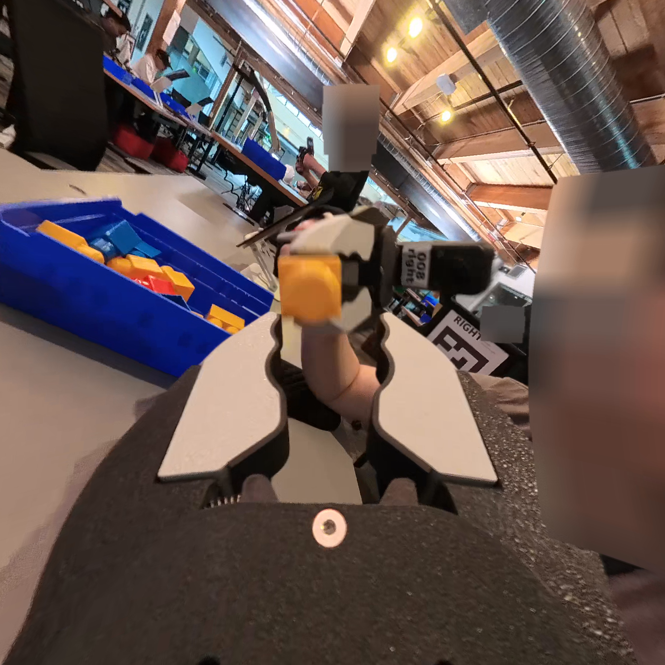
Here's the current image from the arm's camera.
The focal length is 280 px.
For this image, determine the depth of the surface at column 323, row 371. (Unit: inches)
17.4 in
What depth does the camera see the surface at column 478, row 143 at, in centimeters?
441.7 cm
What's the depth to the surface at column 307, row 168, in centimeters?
225.0 cm
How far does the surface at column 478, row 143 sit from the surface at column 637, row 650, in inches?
224.1 in
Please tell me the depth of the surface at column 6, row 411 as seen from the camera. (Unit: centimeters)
22.7 cm
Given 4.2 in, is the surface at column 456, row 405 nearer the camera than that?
yes
